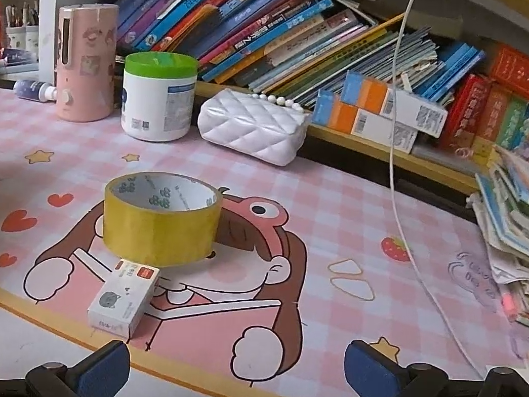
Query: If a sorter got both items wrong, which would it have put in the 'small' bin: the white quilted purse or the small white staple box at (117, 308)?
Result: The white quilted purse
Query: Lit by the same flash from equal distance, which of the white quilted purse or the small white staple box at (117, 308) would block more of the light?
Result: The white quilted purse
